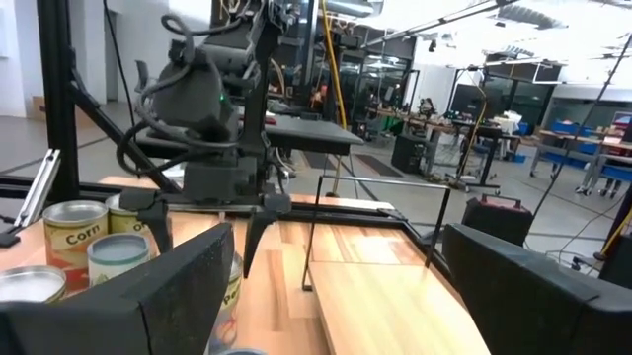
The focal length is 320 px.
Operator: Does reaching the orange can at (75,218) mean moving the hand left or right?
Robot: left
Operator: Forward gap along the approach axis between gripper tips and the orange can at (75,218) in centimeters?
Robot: 25.8
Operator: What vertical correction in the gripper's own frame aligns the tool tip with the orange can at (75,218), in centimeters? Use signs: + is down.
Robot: 13.1
